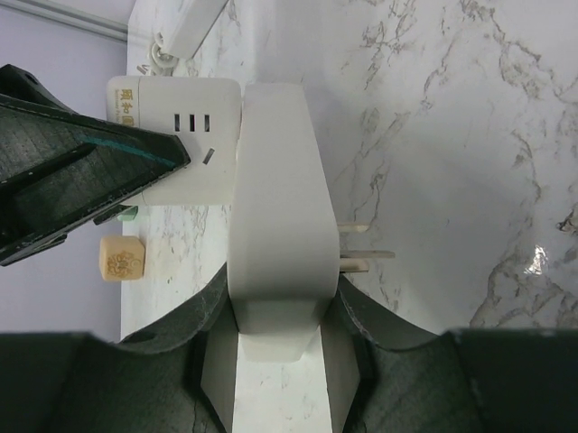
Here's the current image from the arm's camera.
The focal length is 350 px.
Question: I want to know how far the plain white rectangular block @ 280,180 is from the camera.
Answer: 11.3 cm, roughly.

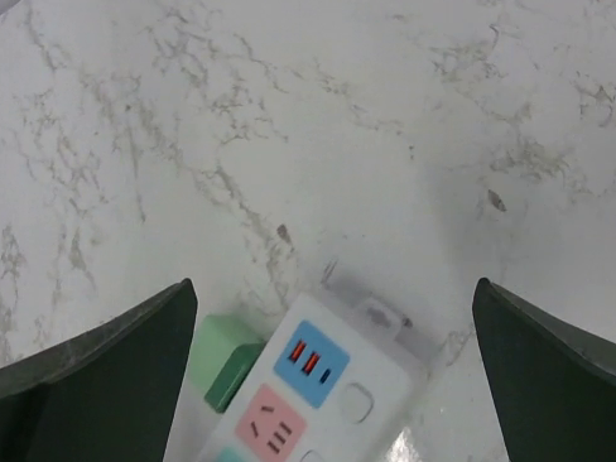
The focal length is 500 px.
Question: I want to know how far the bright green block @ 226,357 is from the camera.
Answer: 28.6 cm, roughly.

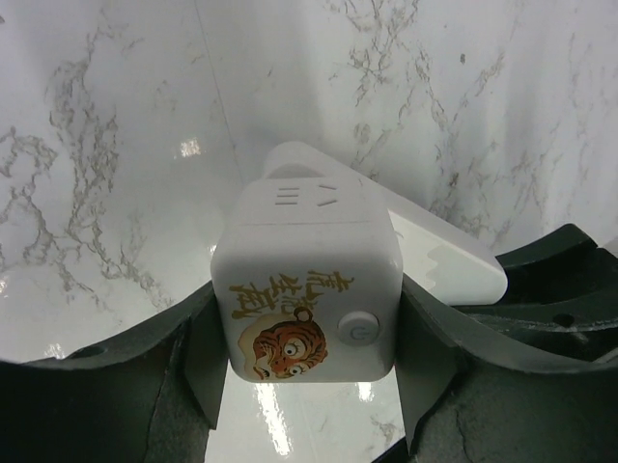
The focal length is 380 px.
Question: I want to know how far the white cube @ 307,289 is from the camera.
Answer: 10.8 cm, roughly.

